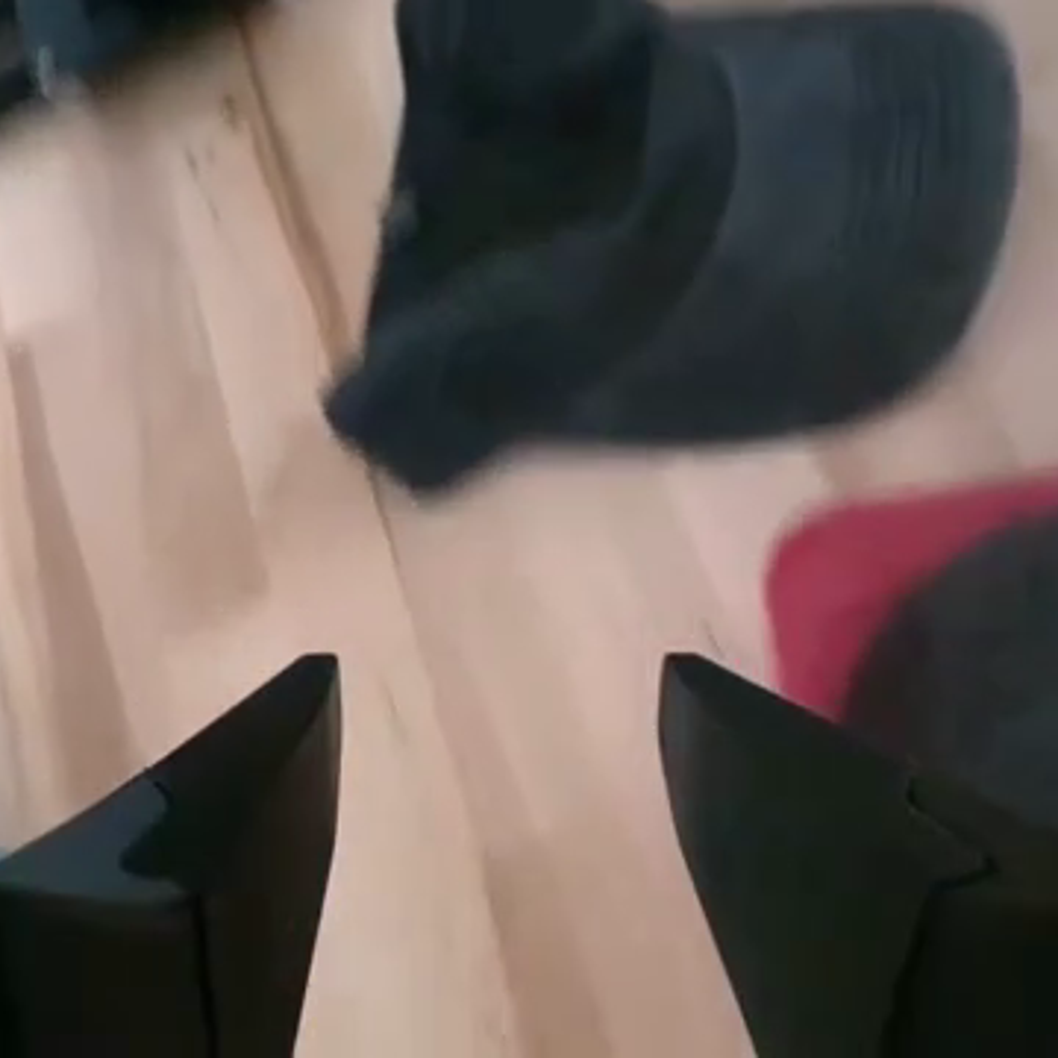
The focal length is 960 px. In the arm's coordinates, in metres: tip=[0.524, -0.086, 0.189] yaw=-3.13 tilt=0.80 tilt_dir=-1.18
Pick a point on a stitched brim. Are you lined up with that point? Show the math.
Stitched brim: pixel (818, 318)
Where the gripper would land, going straight down: (695, 834)
Gap right in the picture ≈ 0.055 m
Gap up in the picture ≈ 0.141 m
Picture right, in the arm's axes = (cos(yaw), sin(yaw)) = (cos(-3.13), sin(-3.13)) = (-1.000, -0.012)
Picture up, in the arm's axes = (-sin(yaw), cos(yaw)) = (0.012, -1.000)
Move = gap right × picture right + gap up × picture up = 0.055 × (-1.000, -0.012) + 0.141 × (0.012, -1.000) = (-0.053, -0.142) m
New position = tip + move = (0.524, -0.086) + (-0.053, -0.142) = (0.471, -0.228) m
Distance to move = √((-0.053)² + (-0.142)²) = 0.152 m
Lined up (within 0.02 m)? 0.152 ≥ 0.02, so no
